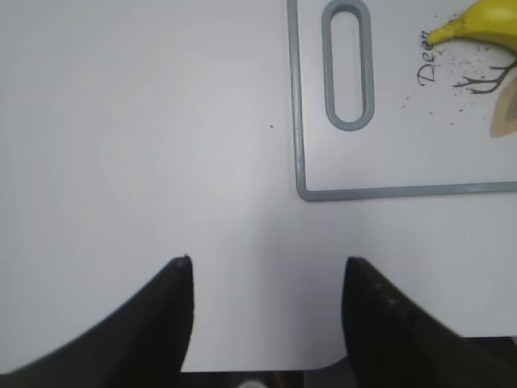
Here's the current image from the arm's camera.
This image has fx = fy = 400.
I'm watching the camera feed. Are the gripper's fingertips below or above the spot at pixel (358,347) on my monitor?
above

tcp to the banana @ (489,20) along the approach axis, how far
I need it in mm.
225mm

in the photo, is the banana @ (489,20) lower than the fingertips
no

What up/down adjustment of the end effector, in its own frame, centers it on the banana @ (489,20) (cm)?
up 8cm

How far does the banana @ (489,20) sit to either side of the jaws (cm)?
right 17cm

